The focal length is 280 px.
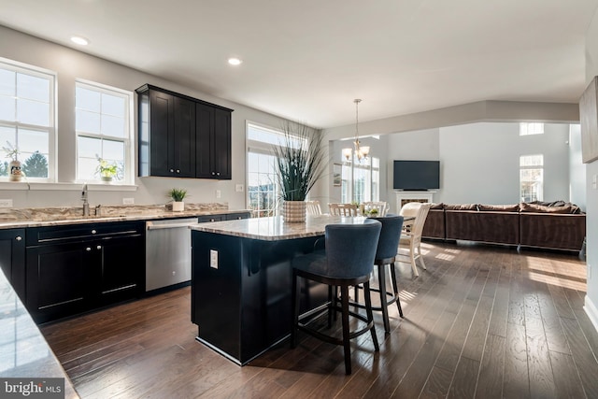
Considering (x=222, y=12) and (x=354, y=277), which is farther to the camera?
(x=222, y=12)

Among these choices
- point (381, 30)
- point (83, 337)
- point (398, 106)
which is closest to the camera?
point (83, 337)

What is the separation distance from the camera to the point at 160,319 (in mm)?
2658

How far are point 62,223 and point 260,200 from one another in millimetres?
3245

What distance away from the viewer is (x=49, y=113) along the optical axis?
3.03 m

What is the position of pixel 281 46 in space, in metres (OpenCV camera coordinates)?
(-0.19, -1.67, 3.08)

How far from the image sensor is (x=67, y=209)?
120 inches

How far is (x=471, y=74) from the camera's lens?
371 cm

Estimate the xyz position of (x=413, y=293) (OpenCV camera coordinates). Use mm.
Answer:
(1349, 1112, 3330)

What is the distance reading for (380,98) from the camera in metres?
4.65

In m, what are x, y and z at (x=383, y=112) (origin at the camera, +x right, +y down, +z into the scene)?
(1.62, -1.66, 5.40)

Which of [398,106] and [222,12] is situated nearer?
[222,12]

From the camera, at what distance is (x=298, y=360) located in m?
2.01

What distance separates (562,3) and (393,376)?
330 cm

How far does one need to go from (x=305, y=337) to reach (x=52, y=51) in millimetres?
3857

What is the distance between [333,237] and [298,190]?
0.71 m

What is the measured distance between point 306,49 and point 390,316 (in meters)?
2.93

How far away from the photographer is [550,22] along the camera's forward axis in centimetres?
266

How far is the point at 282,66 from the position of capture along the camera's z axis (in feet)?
11.7

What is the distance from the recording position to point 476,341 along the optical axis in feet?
7.43

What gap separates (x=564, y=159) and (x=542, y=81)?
629cm

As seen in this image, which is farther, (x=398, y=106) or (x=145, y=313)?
(x=398, y=106)

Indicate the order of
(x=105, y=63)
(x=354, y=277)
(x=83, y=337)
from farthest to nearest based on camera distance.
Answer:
1. (x=105, y=63)
2. (x=83, y=337)
3. (x=354, y=277)
